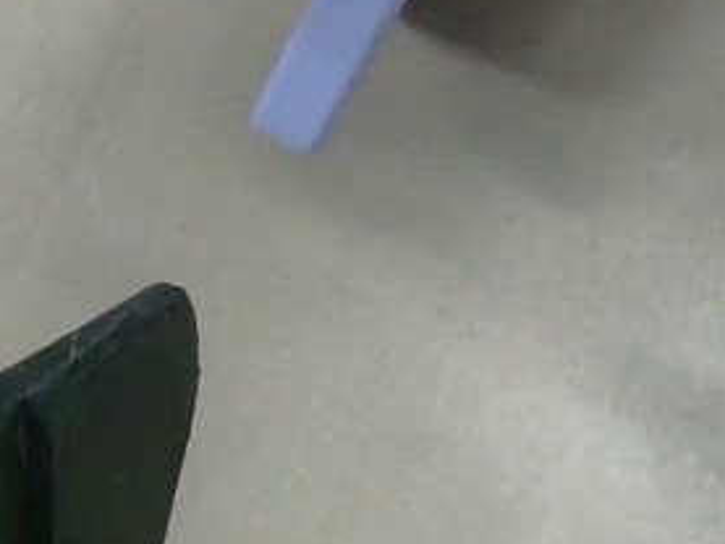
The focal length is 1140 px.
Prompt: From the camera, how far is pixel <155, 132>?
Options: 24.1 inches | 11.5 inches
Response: 11.5 inches

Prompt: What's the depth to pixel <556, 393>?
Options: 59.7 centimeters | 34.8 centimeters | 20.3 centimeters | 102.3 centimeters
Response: 20.3 centimeters

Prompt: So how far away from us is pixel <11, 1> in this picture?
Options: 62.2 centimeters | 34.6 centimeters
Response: 34.6 centimeters

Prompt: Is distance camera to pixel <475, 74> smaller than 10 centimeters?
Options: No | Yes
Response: No

